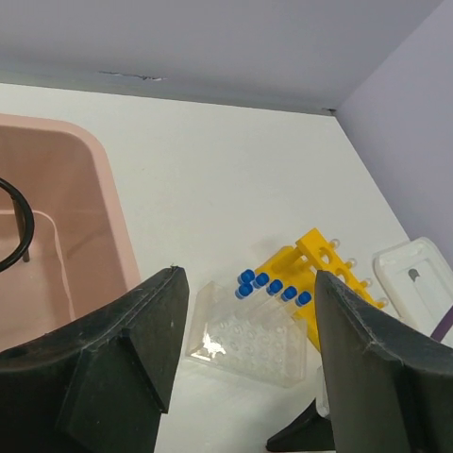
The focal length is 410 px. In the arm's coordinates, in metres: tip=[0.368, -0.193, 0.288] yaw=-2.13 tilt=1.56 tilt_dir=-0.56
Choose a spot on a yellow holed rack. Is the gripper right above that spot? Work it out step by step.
Yellow holed rack: at (291, 264)
Spot straight below the gripper: (73, 427)
Error right in the image: about 0.200 m
Error up in the image: about 0.214 m
Image right, in the arm's axes = (cos(yaw), sin(yaw)) = (cos(-2.13), sin(-2.13)) = (-0.531, -0.848)
Image up, in the arm's axes = (-sin(yaw), cos(yaw)) = (0.848, -0.531)
Move = error right * image right + error up * image up = 0.200 * (-0.531, -0.848) + 0.214 * (0.848, -0.531) = (0.075, -0.283) m
Target = tip + move = (0.368, -0.193) + (0.075, -0.283) = (0.443, -0.476) m
Length of the move = sqrt(0.075^2 + (-0.283)^2) = 0.293 m
Lined up (within 0.02 m)? 0.293 >= 0.02, so no
